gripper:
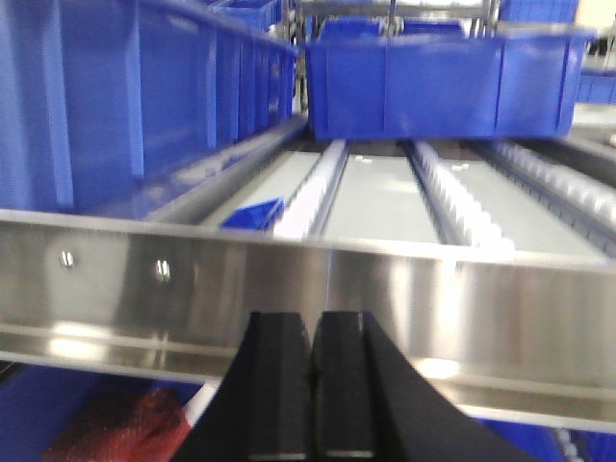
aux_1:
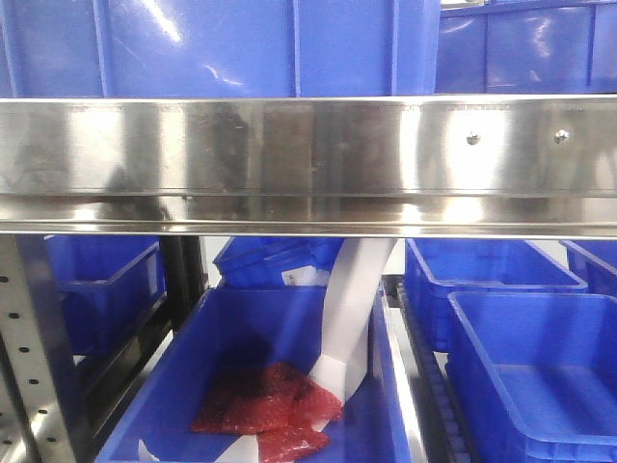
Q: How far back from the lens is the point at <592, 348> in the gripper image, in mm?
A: 255 mm
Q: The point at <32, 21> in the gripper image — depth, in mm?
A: 263 mm
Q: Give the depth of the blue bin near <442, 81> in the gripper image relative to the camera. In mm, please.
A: 773 mm
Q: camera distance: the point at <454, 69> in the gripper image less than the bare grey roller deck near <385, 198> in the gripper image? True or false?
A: false
